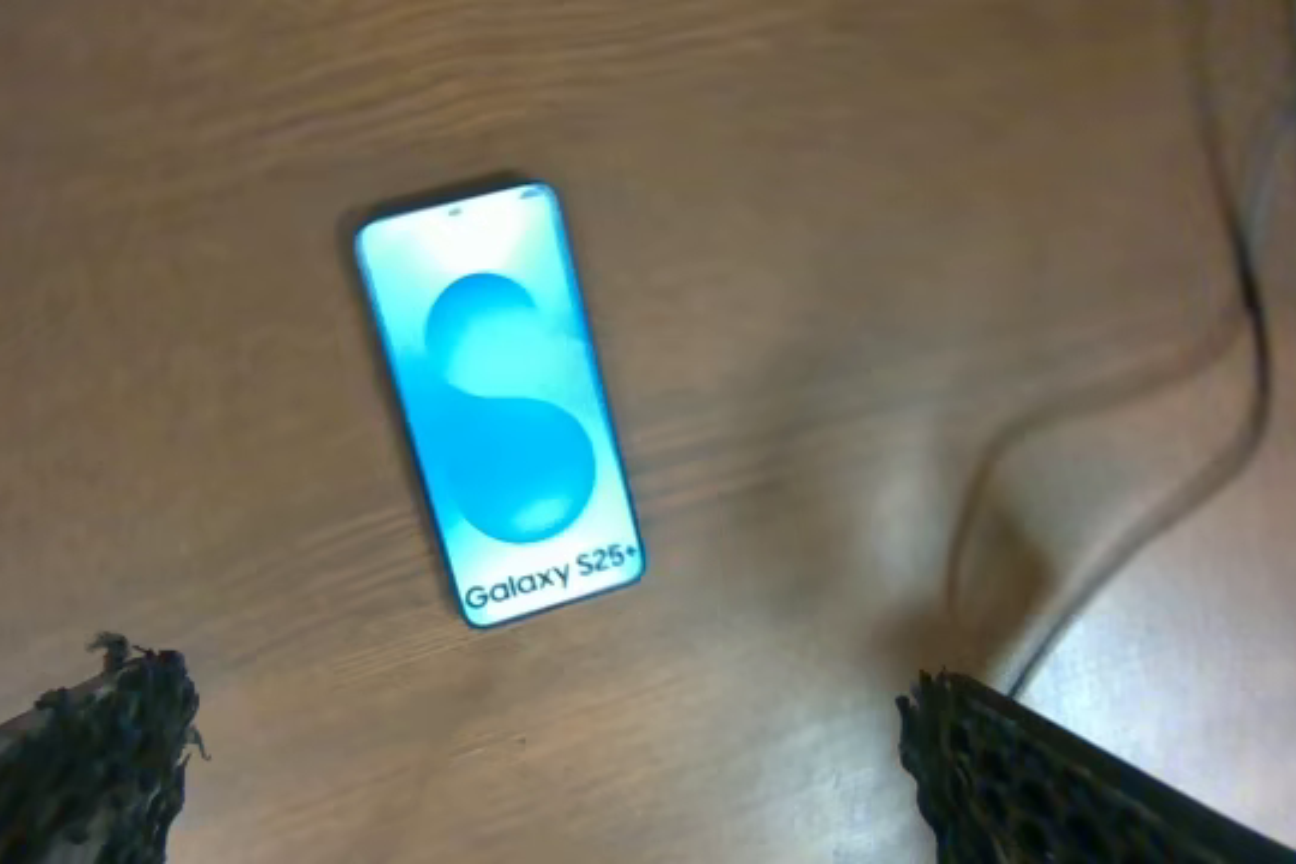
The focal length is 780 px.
To grasp the phone, the gripper must open about 7.5 cm.
At full length, the phone measures close to 15.9 cm.
Seen from the camera, the phone lies at a depth of 28.6 cm.
